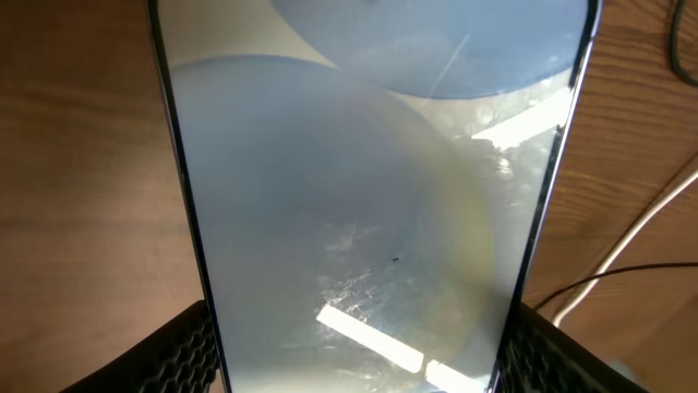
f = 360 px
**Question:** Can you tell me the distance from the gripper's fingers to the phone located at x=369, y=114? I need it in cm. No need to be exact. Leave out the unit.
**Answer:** 6

